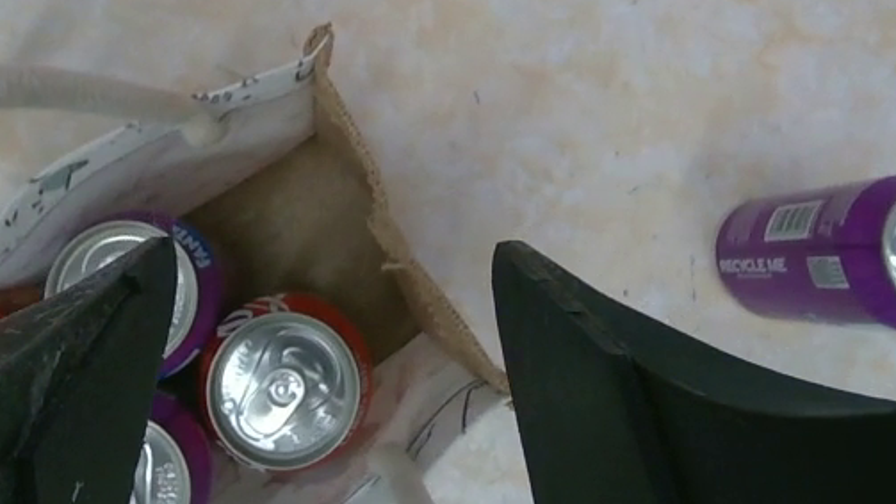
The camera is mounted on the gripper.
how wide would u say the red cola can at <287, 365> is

6.1 centimeters.

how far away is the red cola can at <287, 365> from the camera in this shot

24.7 centimeters.

